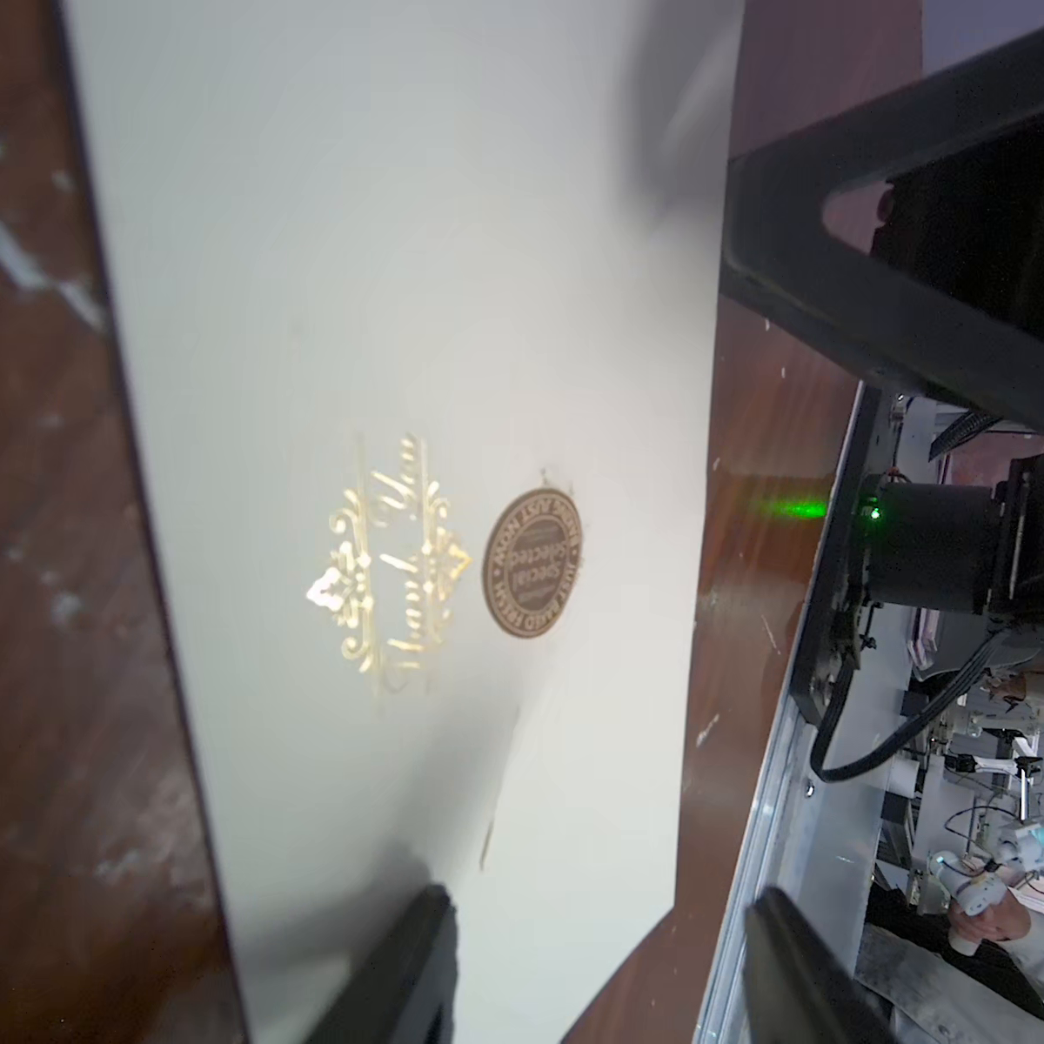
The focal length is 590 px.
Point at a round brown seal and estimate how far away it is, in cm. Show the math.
Position in the image: (532, 562)
Edges: (504, 632), (558, 489)
Apparent size = √((558 - 504)² + (632 - 489)²) = 153 px
Actual size ≈ 2.6 cm
Distance = focal length × actual size / apparent size = 590 × 2.6 / 153 = 10.0 cm
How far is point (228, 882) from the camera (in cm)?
6.9
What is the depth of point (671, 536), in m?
0.149
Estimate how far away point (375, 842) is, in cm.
8.7
